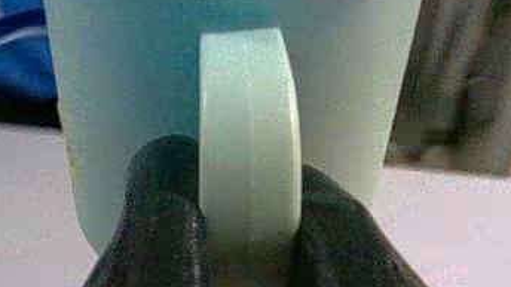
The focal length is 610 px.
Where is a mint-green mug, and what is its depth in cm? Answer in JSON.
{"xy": [233, 0], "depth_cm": 9.5}
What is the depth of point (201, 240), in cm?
6.9
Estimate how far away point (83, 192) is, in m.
0.14
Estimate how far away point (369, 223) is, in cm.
7.4
